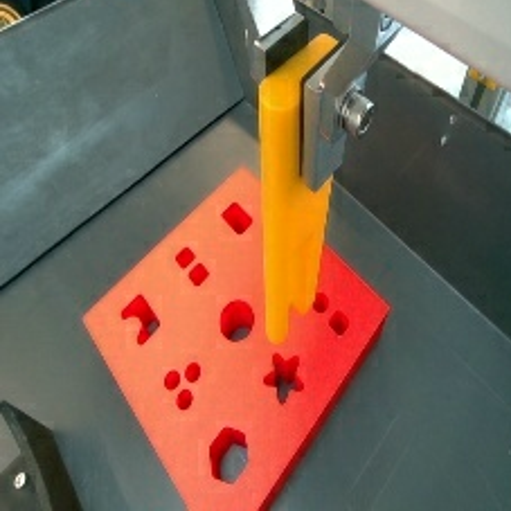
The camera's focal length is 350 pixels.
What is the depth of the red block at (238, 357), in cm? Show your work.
Physical span: about 22.8 cm
Edges: (142, 261), (314, 433)
Span in the image = sqrt((314 - 142)^2 + (433 - 261)^2) = 243 px
Depth = focal length * physical span / span in the image = 350 * 22.8 / 243 = 32.8 cm
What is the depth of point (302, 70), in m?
0.128
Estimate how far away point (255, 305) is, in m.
0.366
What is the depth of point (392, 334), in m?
0.399
